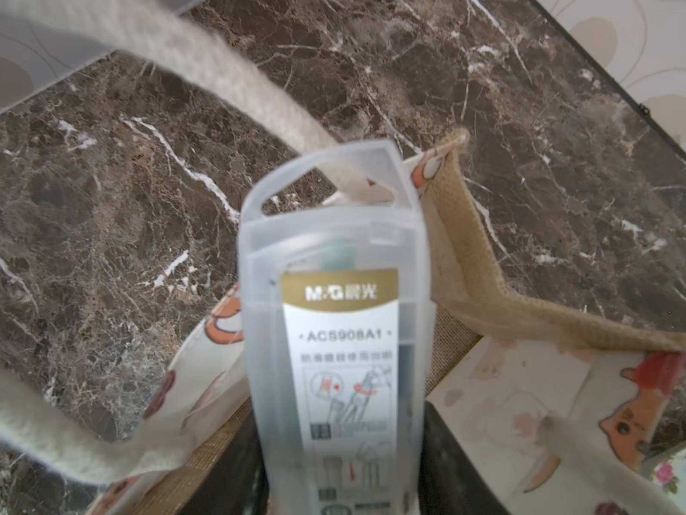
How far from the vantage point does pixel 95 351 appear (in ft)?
0.79

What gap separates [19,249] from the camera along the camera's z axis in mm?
257

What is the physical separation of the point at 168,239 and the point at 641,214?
0.45 m

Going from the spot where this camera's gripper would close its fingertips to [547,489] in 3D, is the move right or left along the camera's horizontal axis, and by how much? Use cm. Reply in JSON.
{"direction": "right", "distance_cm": 8.1}

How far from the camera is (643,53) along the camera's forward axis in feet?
0.99

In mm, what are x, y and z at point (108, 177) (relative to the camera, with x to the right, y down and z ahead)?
(-222, -71, 272)

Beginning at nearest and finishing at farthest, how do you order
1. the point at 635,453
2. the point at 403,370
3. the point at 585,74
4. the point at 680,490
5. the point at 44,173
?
the point at 403,370 < the point at 635,453 < the point at 680,490 < the point at 44,173 < the point at 585,74

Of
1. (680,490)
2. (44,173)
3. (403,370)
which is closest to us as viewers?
(403,370)

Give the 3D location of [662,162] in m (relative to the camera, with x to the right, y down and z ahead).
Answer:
(0.320, -0.088, 0.288)

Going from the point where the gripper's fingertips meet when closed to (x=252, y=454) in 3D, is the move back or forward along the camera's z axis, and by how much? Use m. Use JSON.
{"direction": "back", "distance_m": 0.021}

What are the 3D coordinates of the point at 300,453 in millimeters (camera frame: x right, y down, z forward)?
(-11, 46, 72)

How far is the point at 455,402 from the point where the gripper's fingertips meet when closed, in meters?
0.14

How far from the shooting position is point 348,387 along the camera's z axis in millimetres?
68

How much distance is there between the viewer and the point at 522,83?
0.30 metres

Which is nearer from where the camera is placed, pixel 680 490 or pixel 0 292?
pixel 680 490

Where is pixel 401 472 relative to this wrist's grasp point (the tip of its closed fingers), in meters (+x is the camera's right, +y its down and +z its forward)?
(0.015, 0.001, -0.021)

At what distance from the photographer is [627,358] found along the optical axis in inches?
4.80

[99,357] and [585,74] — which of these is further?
[585,74]

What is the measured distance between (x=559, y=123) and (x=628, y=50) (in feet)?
0.39

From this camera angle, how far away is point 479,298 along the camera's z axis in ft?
0.42

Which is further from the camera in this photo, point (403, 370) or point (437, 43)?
point (437, 43)

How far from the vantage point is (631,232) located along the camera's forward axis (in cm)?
27.3

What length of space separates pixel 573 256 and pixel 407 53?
25.1 centimetres

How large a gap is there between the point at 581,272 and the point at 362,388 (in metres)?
0.29

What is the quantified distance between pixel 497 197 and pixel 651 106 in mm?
222

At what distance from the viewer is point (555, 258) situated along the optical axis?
0.27 m

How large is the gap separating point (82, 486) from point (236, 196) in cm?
24.5
